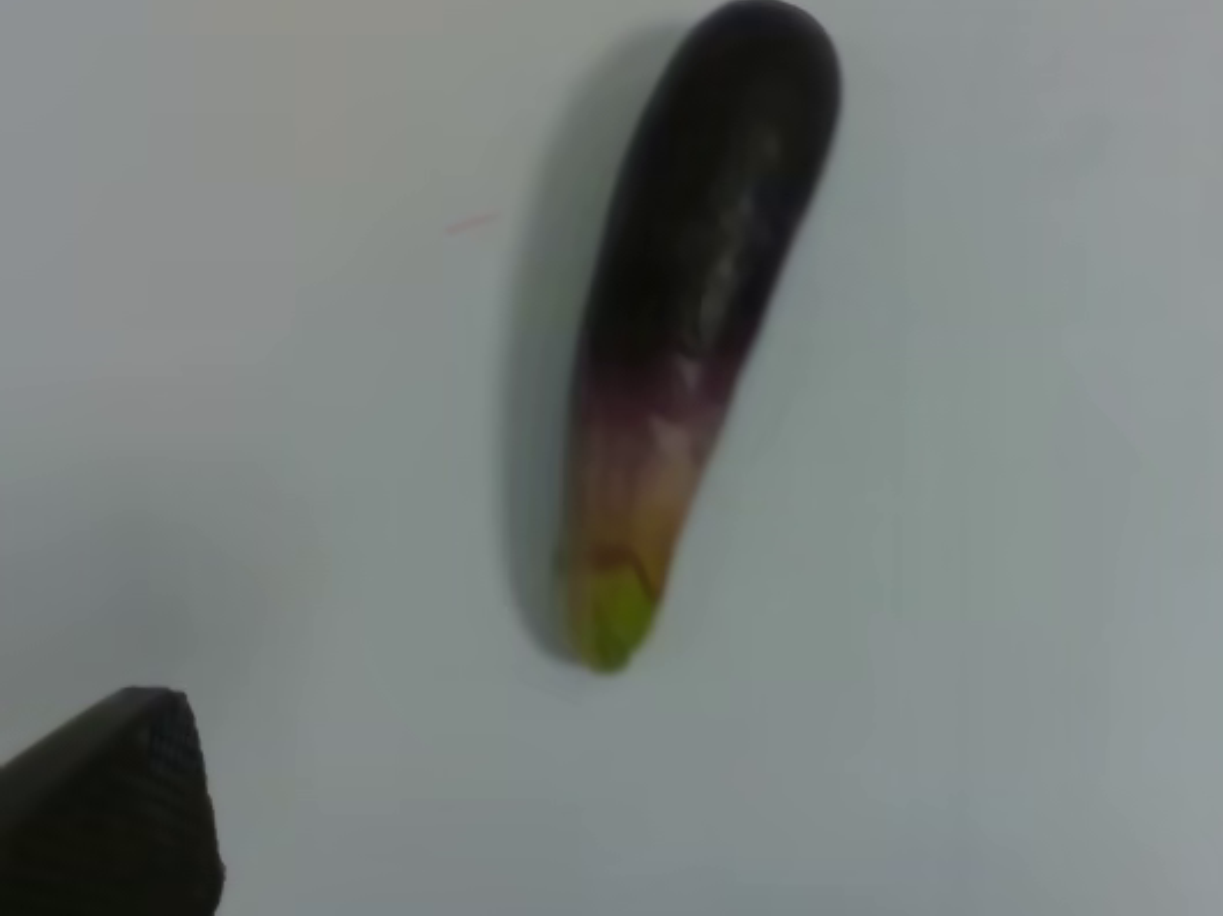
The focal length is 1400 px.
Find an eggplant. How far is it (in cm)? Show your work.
Pixel: (725, 158)
Endpoints: (566, 584), (784, 3)
Span in pixels = √((784 - 566)² + (584 - 3)²) = 621 px
Real span ≈ 13.6 cm
Depth = focal length × real span / span in pixels = 1400 × 13.6 / 621 = 30.7 cm
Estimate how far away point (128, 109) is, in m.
0.328
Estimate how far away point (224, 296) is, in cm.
32.6
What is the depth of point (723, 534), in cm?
32.9
